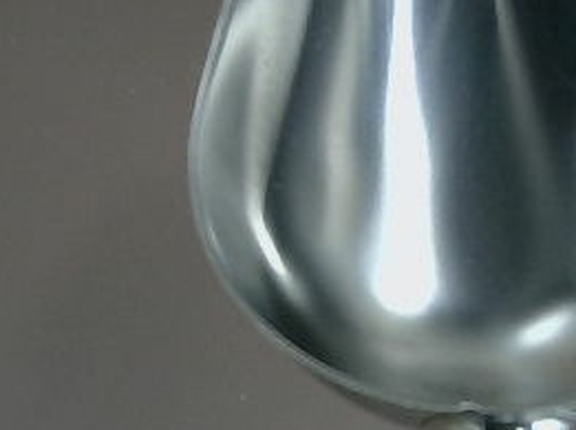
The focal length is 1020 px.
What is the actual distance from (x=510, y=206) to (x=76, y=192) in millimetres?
217

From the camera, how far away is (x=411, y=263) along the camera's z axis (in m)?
0.15

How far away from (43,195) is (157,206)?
0.120 feet

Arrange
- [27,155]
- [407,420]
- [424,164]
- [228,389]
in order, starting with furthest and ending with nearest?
1. [27,155]
2. [228,389]
3. [424,164]
4. [407,420]

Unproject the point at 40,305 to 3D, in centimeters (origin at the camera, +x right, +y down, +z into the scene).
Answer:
(-7.7, 2.9, 33.4)

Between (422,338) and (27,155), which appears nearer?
(422,338)

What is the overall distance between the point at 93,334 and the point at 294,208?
7.67 inches

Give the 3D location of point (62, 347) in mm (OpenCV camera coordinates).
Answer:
(-70, 42, 330)

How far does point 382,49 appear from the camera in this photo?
159 mm

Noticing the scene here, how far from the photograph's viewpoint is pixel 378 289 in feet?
0.48

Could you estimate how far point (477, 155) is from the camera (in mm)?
150

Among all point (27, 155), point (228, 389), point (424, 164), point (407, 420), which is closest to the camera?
point (407, 420)

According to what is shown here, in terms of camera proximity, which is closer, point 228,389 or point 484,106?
point 484,106

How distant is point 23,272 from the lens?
336 mm

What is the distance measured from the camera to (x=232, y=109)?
15.6 centimetres

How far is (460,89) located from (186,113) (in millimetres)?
203

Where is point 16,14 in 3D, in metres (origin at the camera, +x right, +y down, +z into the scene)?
(-0.089, -0.067, 0.357)

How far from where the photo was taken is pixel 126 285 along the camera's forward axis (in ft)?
1.09

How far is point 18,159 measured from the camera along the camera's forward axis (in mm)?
345

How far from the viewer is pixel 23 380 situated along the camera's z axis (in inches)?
12.93

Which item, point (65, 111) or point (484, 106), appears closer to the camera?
point (484, 106)

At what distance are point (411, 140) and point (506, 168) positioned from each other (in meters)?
0.01
